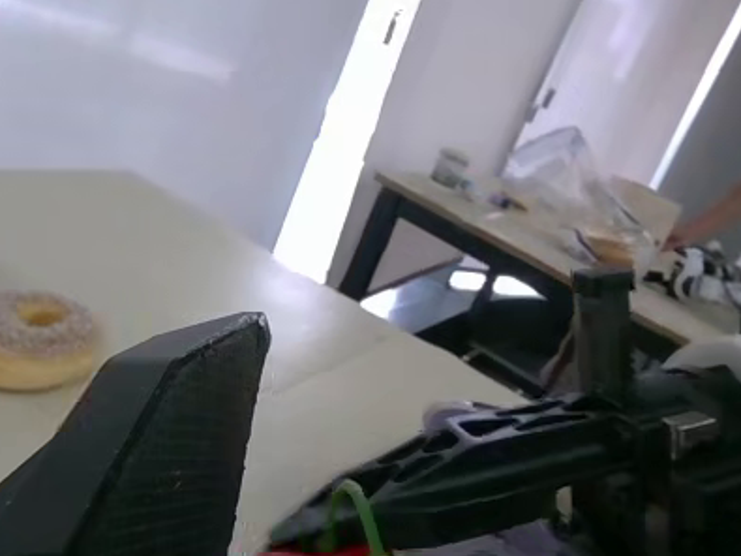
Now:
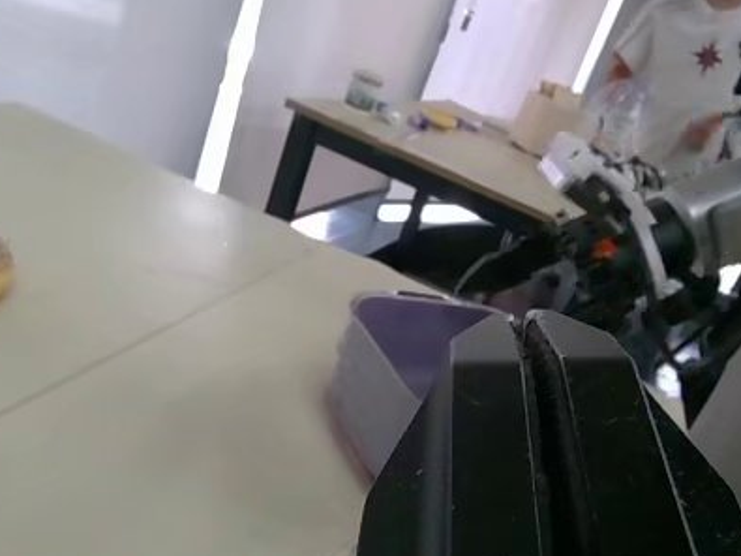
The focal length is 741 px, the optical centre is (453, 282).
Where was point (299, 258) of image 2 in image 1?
[371, 345]
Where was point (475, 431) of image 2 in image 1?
on the gripper
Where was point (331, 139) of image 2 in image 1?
[413, 213]
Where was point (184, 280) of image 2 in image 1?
hidden
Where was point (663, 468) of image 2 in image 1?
on the gripper
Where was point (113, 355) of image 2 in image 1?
hidden
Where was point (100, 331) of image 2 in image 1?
hidden
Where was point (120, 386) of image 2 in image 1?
hidden
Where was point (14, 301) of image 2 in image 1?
hidden
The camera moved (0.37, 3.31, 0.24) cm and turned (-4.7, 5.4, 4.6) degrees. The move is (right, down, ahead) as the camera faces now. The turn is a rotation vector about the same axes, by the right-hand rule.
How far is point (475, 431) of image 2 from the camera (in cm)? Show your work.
Same point in image 1: it moves with the camera, so can't triangulate
Depth by eye ≈ 6.6 cm
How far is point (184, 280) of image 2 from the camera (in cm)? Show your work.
Same point in image 1: hidden, so can't triangulate
Depth by eye ≈ 56.3 cm
